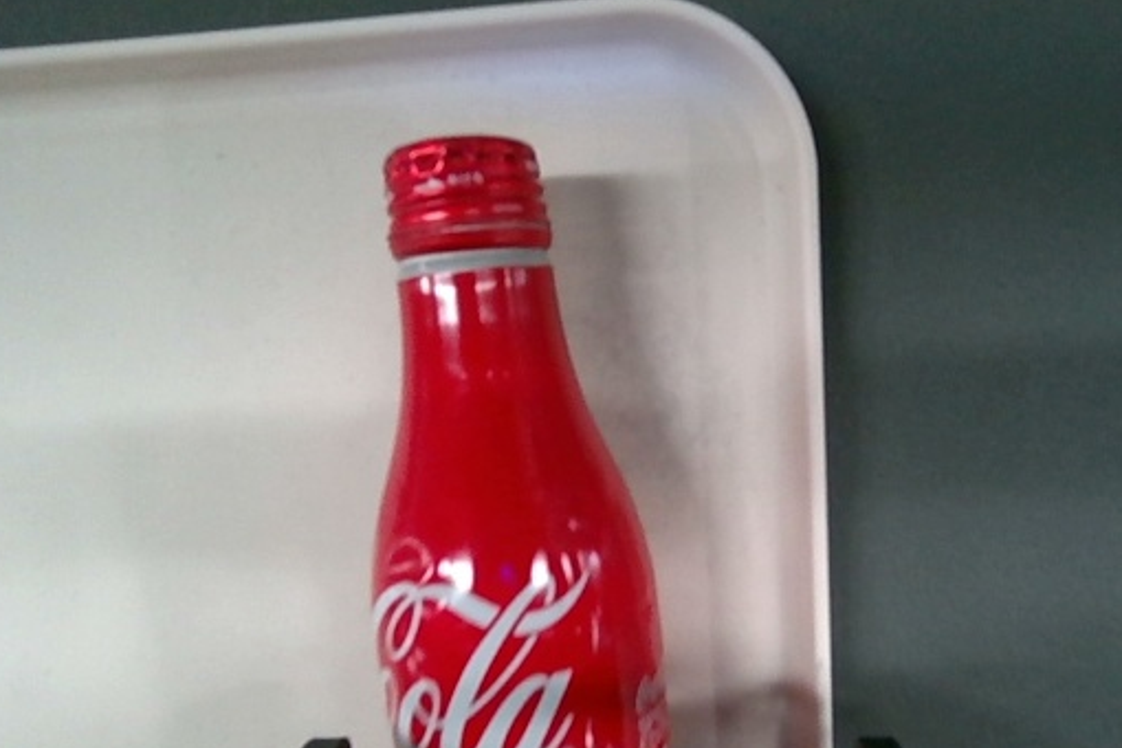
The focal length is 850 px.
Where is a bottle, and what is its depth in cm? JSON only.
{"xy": [511, 661], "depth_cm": 13.7}
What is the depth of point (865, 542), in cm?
18.8
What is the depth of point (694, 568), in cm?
18.8
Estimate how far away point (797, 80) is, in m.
0.176
